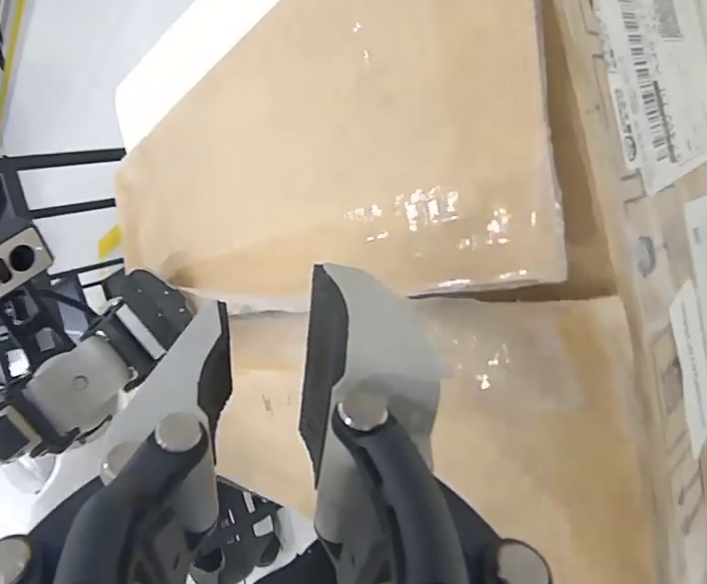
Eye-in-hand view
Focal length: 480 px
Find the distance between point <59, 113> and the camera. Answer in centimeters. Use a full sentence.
Seen from the camera, point <59, 113> lies at a depth of 216.0 cm.
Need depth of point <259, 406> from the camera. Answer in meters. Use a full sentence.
Measured from the camera, point <259, 406> is 0.253 m away.
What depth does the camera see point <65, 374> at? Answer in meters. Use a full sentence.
Measured from the camera, point <65, 374> is 0.271 m away.
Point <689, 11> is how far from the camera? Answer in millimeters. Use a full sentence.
The distance between the lens and point <689, 11> is 205 mm.
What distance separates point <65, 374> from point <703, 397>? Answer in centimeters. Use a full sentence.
The Euclidean distance from point <65, 374> to point <703, 397> measures 30.5 cm.
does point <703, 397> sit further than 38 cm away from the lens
No
